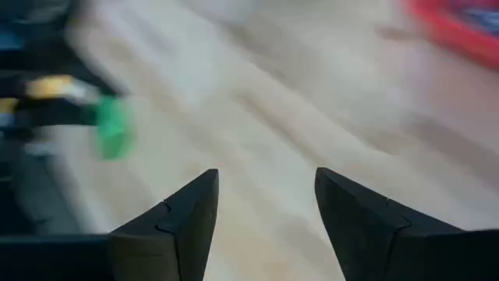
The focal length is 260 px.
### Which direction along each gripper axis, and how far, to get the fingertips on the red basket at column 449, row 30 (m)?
right 0.126m, then up 0.065m, then forward 0.091m

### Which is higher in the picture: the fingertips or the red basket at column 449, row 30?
the red basket at column 449, row 30

